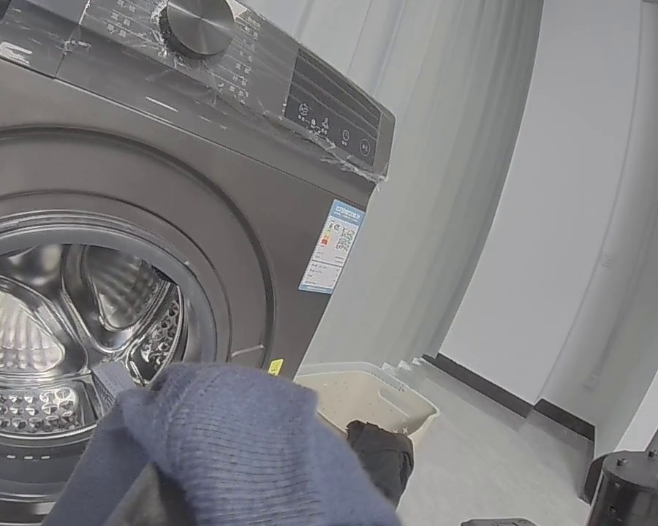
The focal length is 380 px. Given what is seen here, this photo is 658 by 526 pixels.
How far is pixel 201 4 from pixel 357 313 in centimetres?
149.2

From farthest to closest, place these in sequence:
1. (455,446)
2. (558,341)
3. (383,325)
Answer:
(558,341) → (383,325) → (455,446)

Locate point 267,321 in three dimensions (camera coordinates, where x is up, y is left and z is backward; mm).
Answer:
(-67, 68, -434)

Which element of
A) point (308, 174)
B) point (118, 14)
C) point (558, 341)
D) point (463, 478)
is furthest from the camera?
point (558, 341)

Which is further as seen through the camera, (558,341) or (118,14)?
(558,341)

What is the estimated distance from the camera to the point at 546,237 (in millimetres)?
2253

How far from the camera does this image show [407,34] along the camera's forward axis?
124.9 cm

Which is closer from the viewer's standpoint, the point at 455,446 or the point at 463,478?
the point at 463,478

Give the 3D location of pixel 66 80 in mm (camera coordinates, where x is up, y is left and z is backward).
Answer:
(120, 172, -193)

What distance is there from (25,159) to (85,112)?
0.056 meters

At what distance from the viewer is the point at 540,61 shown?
7.416ft

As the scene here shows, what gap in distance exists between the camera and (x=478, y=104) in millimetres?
1816

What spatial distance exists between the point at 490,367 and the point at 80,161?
2548mm

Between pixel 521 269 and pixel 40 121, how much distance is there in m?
2.535

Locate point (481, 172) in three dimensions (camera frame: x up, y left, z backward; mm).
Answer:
(469, -859, -2078)

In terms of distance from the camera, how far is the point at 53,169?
21.8 centimetres

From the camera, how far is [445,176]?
1789mm

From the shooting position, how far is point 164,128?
0.850ft

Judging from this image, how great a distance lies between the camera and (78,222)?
0.244 m

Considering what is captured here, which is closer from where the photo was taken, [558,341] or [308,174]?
[308,174]

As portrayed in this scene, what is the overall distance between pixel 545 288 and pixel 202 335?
7.710 ft

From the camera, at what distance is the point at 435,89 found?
4.914 ft

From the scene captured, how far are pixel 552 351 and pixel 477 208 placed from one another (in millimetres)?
952
